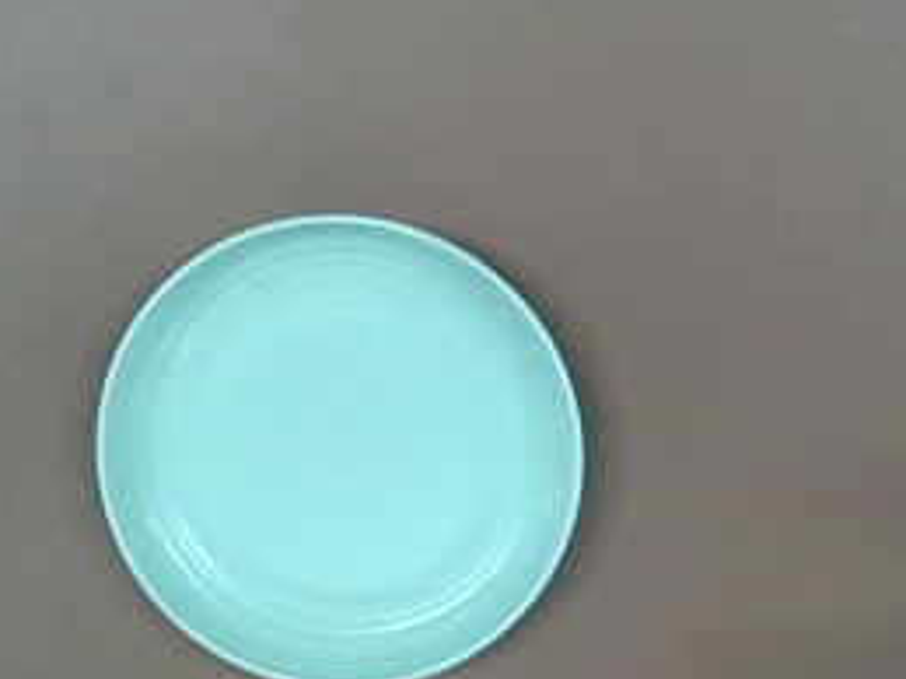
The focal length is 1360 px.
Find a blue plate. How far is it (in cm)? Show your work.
Pixel: (341, 442)
Edges: (99, 453), (582, 453)
Size in pixels = 582 - 99 = 483 px
Actual size ≈ 20.0 cm
Depth = focal length · actual size / size in pixels = 1360 · 20.0 / 483 = 56.3 cm
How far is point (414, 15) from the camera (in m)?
0.543
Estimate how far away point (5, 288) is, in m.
0.568
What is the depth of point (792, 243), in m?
0.559
